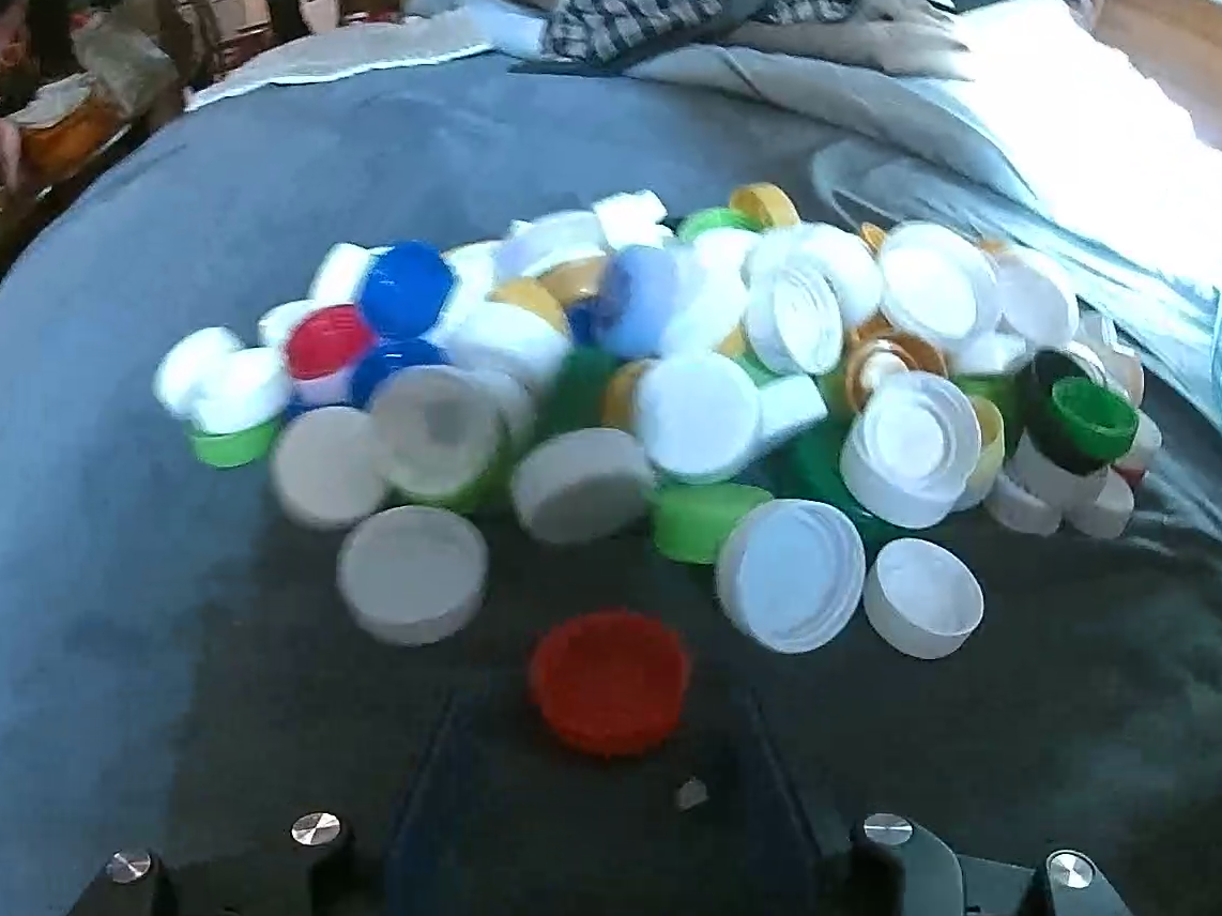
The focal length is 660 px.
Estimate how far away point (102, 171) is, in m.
0.987
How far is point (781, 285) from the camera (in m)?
0.161
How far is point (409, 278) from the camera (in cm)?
17.5
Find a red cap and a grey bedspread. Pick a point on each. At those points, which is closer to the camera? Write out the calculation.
Red cap: pixel (610, 684), depth: about 12.5 cm
Grey bedspread: pixel (59, 510), depth: about 16.1 cm
Comparison: 12.5 < 16.1
Closer to the camera: red cap
